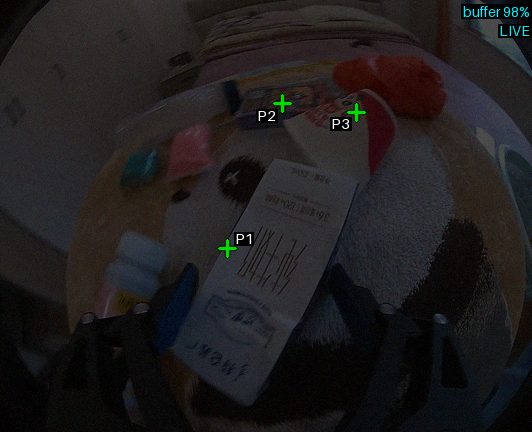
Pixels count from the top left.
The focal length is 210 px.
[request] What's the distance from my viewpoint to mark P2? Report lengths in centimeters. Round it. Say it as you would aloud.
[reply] Eighteen centimetres
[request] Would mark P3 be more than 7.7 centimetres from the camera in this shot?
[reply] Yes
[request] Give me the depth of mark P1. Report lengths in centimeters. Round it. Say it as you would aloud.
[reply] Eleven centimetres
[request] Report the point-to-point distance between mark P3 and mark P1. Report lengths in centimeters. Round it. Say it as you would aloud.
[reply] Thirteen centimetres
